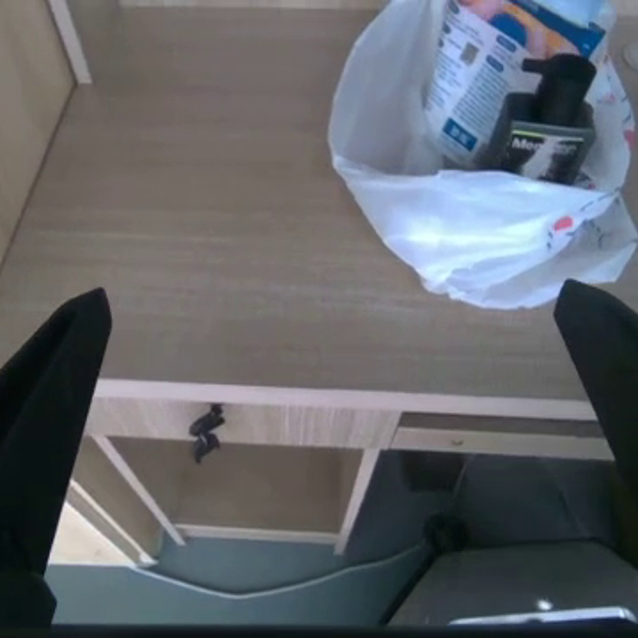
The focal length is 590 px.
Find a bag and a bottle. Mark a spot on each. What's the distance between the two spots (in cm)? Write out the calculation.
Bag: pixel (498, 233), depth: about 38.9 cm
Bottle: pixel (543, 139), depth: about 40.7 cm
Difference in the image plane: about 7.9 cm
Depth difference = 40.7 - 38.9 = 1.8 cm
Straight-line distance = sqrt(difference in the image plane^2 + depth difference^2) = sqrt(7.9^2 + 1.8^2) = 8.1 cm
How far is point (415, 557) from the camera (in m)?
1.03
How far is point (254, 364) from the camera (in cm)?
41.2
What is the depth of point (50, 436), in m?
0.10
